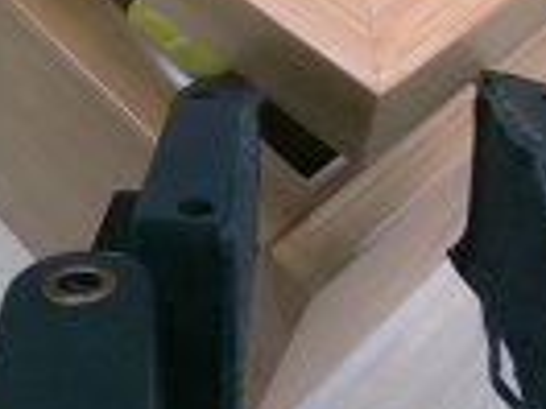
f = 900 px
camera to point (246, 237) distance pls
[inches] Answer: approx. 3.1in
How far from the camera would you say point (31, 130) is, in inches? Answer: approx. 5.9in
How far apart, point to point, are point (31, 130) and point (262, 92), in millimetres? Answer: approx. 65mm
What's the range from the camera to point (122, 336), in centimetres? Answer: approx. 6.5cm
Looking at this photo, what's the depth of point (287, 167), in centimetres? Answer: approx. 10.7cm
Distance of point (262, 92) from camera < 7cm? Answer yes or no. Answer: no
